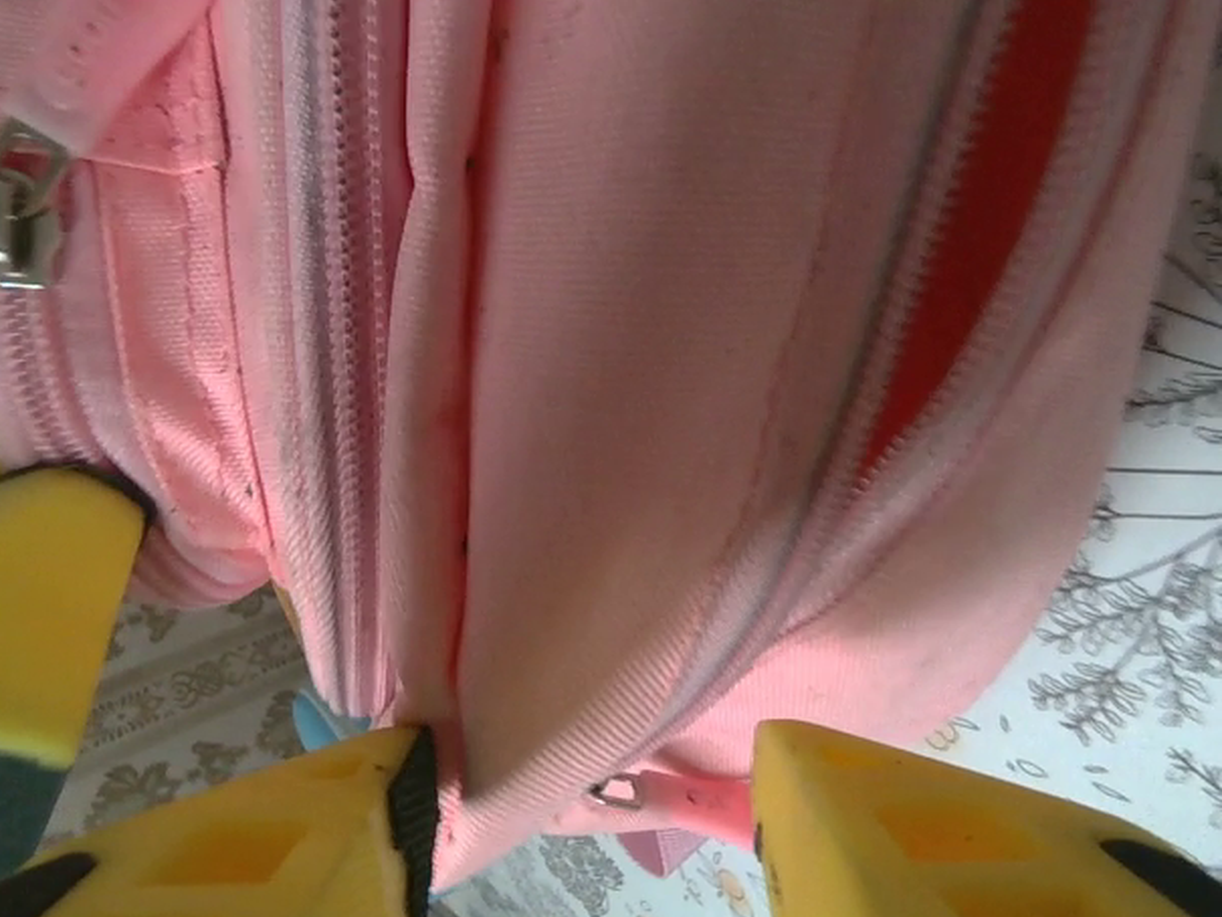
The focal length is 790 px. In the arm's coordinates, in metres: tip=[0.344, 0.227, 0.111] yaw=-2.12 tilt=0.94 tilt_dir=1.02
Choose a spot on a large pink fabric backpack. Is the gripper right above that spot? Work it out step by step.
Large pink fabric backpack: at (641, 346)
Going straight down, the gripper lands at: (591, 758)
Gap right in the image ≈ -0.003 m
Gap up in the image ≈ 0.047 m
Image right, in the arm's axes = (cos(yaw), sin(yaw)) = (cos(-2.12), sin(-2.12)) = (-0.522, -0.853)
Image up, in the arm's axes = (-sin(yaw), cos(yaw)) = (0.853, -0.522)
Move = gap right × image right + gap up × image up = -0.003 × (-0.522, -0.853) + 0.047 × (0.853, -0.522) = (0.042, -0.022) m
Target = tip + move = (0.344, 0.227) + (0.042, -0.022) = (0.386, 0.205) m
Distance to move = √(0.042² + (-0.022)²) = 0.047 m
Lined up (within 0.02 m)? 0.047 ≥ 0.02, so no
